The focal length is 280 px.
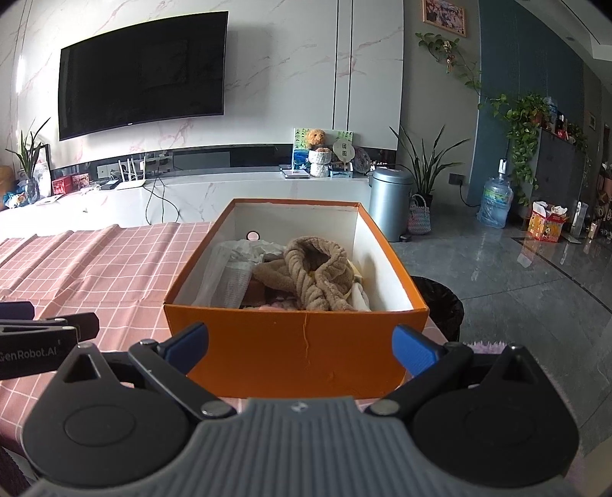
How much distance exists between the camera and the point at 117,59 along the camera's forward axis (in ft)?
3.845

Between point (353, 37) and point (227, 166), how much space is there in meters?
1.234

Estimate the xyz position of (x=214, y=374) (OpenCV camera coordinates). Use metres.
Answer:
(-0.079, 0.105, 0.234)

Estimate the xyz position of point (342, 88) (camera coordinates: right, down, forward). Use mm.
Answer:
(260, -1101, 1630)

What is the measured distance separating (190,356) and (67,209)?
2.013 m

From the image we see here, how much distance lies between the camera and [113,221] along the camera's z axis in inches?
59.64

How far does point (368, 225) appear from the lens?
40.9 centimetres

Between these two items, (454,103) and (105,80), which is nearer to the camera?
(105,80)

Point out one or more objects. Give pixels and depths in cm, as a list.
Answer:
- brown fuzzy garment [318, 275]: 32.3 cm
- grey metal bin [390, 203]: 153.9 cm
- black waste bin [440, 302]: 76.7 cm
- orange cardboard box [298, 352]: 22.3 cm

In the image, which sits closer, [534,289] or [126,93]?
[534,289]

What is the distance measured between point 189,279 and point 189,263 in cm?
2.0

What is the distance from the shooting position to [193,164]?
5.646 ft

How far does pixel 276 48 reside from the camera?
144.6cm

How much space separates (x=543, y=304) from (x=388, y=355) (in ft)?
4.640

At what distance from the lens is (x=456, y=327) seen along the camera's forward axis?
0.648 meters

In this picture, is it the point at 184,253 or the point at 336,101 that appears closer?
the point at 184,253

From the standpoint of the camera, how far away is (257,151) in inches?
69.18

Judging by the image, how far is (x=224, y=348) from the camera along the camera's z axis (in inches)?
8.60
